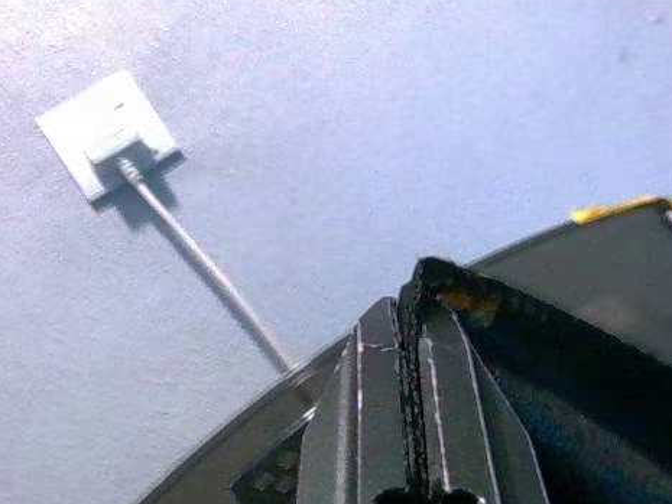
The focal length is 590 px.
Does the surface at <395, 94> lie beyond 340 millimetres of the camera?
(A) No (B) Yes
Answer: B
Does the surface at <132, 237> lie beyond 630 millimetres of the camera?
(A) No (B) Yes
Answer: A
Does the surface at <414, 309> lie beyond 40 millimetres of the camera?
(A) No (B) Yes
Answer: B
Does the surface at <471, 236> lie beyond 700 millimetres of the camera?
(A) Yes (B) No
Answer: B
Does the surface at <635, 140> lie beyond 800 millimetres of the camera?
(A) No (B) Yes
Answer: A
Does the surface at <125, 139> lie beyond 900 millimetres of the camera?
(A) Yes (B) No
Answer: B
